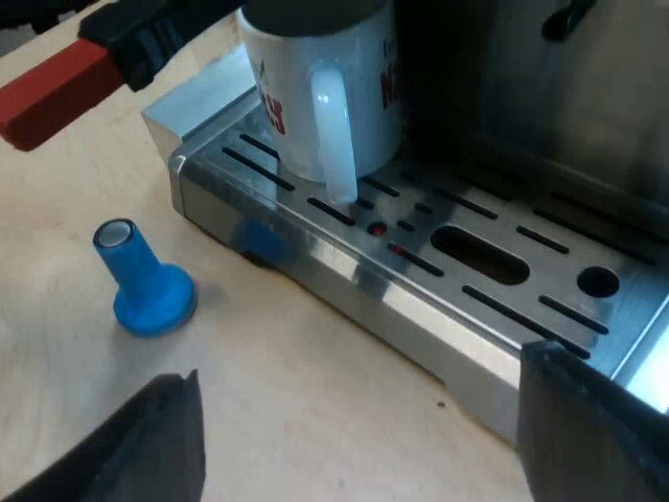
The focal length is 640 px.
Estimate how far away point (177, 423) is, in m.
0.101
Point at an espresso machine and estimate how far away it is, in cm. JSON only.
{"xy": [512, 229], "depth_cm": 33.4}
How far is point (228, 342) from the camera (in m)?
0.384
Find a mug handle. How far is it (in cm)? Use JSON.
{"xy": [328, 91], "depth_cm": 29.8}
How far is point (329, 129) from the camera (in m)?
0.298
